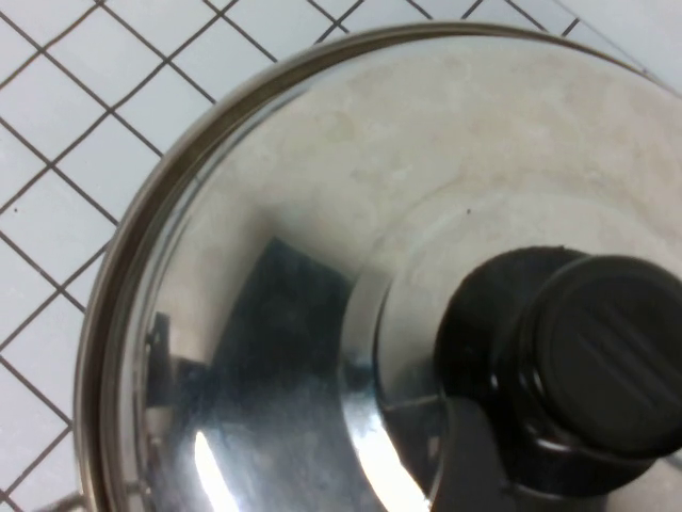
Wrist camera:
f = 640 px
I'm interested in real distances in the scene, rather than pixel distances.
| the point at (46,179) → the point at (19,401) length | 11 cm |
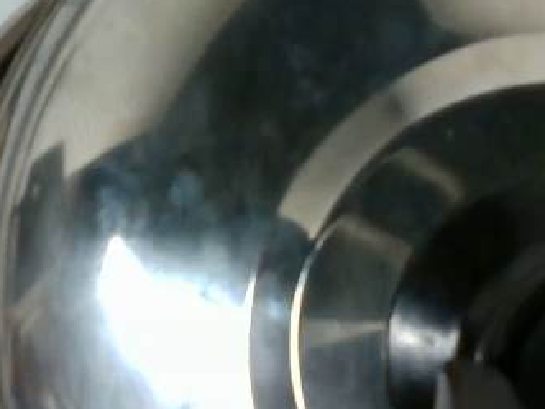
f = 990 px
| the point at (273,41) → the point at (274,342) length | 5 cm |
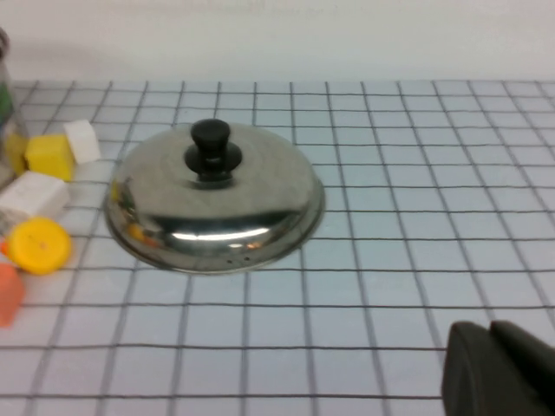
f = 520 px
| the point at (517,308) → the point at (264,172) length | 24 cm |
